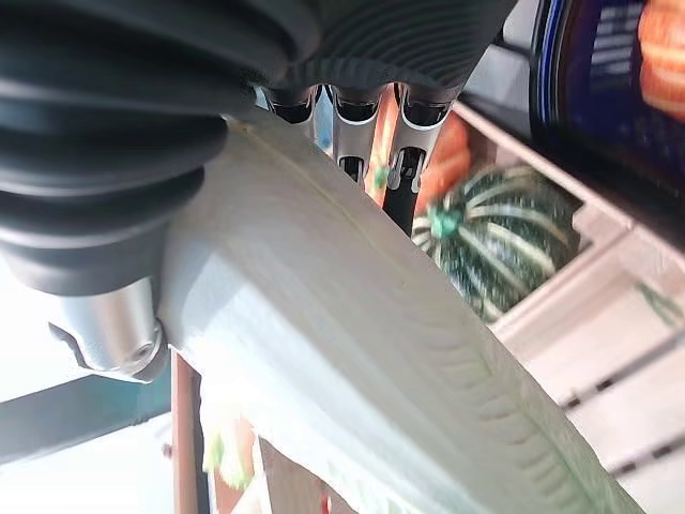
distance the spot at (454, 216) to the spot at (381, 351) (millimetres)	424
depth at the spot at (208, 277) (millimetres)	78
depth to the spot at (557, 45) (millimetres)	399
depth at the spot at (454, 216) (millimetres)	463
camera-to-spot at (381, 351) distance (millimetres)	83
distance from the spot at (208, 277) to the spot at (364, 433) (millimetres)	54
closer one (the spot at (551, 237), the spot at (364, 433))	spot at (364, 433)
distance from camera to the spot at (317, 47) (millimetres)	65
